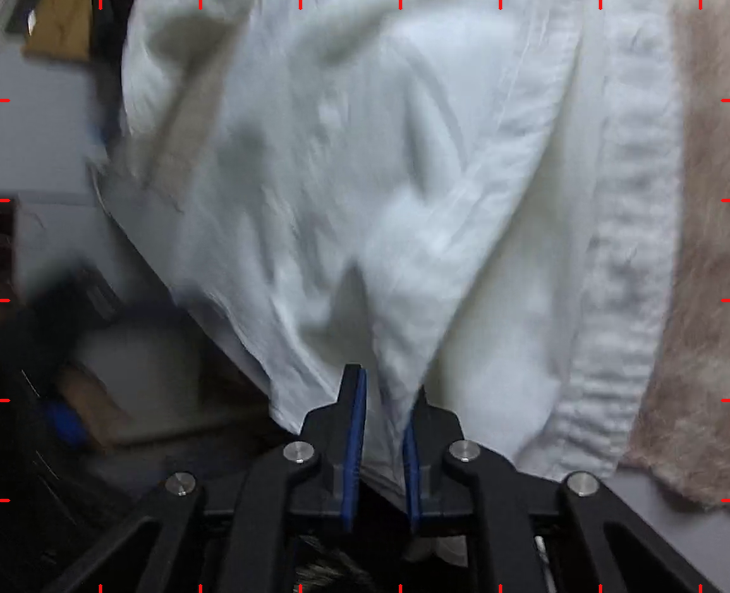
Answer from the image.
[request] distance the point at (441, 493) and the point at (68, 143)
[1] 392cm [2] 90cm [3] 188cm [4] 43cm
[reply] 2
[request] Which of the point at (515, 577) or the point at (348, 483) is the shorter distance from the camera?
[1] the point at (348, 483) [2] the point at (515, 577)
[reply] 2
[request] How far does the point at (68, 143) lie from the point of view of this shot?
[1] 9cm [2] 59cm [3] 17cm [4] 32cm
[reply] 2
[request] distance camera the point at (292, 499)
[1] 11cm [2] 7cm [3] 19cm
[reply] 2
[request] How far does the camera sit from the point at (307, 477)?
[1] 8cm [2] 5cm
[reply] 1
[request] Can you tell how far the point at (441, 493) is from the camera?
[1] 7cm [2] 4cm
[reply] 1
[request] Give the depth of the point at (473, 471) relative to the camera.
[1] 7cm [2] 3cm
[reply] 1
